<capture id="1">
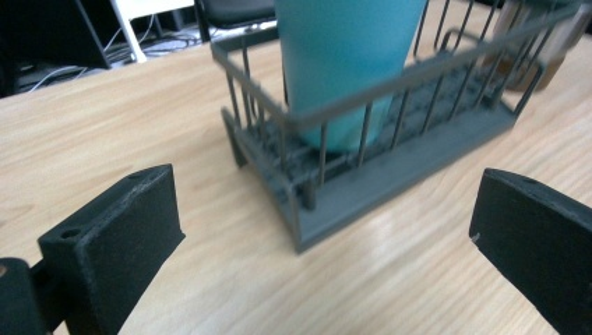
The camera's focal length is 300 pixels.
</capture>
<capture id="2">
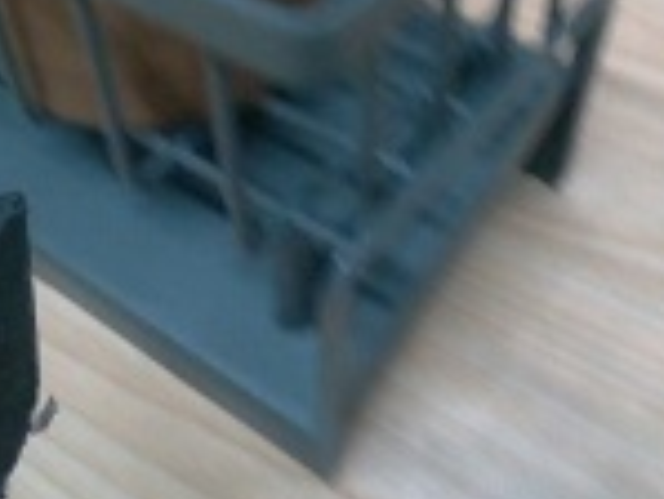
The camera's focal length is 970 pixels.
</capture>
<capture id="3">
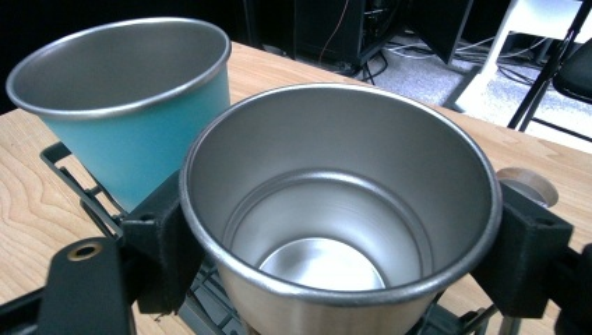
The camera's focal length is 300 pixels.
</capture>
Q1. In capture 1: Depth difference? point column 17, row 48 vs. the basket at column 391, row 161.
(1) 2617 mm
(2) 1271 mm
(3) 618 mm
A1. 2

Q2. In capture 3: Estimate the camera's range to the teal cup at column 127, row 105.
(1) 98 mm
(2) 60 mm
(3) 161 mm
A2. 1

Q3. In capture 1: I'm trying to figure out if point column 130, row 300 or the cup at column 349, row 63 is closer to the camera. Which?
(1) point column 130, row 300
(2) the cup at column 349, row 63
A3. 1

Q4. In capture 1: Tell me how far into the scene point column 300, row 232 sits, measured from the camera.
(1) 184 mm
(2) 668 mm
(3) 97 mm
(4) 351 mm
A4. 1

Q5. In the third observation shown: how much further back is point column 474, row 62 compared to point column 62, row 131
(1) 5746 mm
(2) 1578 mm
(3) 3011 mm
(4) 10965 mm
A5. 2

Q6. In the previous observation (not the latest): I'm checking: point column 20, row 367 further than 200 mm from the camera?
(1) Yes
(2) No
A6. 2

